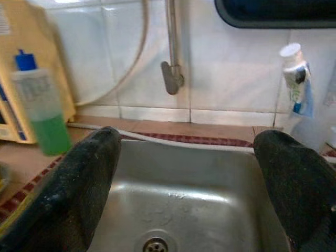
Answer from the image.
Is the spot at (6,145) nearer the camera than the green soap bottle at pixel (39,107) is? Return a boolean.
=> false
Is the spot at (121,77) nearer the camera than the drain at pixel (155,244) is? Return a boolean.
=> false
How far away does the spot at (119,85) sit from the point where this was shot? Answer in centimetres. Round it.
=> 53cm
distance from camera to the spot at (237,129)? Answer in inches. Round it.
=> 19in
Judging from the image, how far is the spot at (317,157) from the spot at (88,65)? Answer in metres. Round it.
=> 0.55m
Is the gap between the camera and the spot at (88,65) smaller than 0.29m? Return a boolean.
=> false
